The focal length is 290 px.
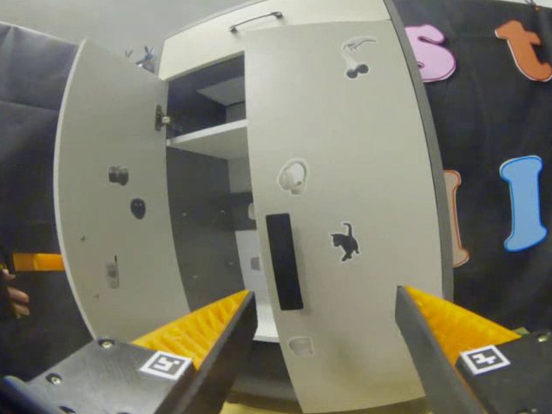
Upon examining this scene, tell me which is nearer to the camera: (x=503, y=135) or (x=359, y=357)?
(x=359, y=357)

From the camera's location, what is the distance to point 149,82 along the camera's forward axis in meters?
0.471

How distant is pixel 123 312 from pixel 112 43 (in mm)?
1842

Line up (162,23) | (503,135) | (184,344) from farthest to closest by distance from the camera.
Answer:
(162,23)
(503,135)
(184,344)

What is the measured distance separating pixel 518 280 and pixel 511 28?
3.154ft

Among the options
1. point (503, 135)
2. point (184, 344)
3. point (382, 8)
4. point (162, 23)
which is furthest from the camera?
point (162, 23)

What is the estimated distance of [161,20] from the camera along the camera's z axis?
134.3cm

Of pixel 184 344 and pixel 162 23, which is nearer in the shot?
pixel 184 344

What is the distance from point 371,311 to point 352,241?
0.124 m

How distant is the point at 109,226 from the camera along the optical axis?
0.383m

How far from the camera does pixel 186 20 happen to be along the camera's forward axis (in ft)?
4.606

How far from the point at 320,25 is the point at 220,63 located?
22.5 cm

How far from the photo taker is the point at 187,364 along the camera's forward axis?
78 millimetres

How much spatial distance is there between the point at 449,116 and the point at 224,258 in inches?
29.82

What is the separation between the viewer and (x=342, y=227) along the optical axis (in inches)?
14.71

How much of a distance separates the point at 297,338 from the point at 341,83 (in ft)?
1.479

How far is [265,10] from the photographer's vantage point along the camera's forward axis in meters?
0.436

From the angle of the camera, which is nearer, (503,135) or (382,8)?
(382,8)

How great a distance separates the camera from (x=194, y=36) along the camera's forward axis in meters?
0.498

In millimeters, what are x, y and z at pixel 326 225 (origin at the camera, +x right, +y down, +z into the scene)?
(70, 29, 380)

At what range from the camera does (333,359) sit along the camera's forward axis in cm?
38.4

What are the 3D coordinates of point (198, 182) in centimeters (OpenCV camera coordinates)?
(-18.7, -6.2, 64.5)

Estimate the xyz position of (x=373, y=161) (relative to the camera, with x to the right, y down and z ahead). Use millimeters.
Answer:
(133, -70, 357)
